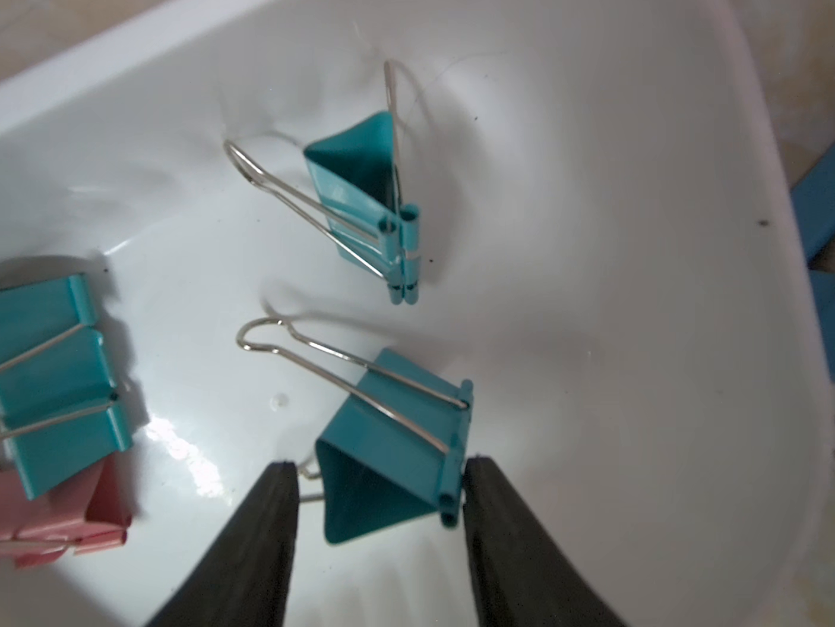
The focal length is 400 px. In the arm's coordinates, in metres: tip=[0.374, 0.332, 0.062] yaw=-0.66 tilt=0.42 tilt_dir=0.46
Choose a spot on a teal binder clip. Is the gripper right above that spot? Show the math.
Teal binder clip: at (393, 440)
Where the gripper would land: (377, 493)
Error right in the picture ≈ 0.005 m
Error up in the picture ≈ 0.010 m
Picture right, in the arm's axes = (cos(yaw), sin(yaw)) = (cos(-0.66), sin(-0.66)) = (0.790, -0.613)
Picture up, in the arm's axes = (-sin(yaw), cos(yaw)) = (0.613, 0.790)
Move = error right × picture right + error up × picture up = 0.005 × (0.790, -0.613) + 0.010 × (0.613, 0.790) = (0.010, 0.005) m
Target = tip + move = (0.374, 0.332) + (0.010, 0.005) = (0.384, 0.337) m
Length of the move = √(0.010² + 0.005²) = 0.011 m
Lined up (within 0.02 m)? 0.011 < 0.02, so yes
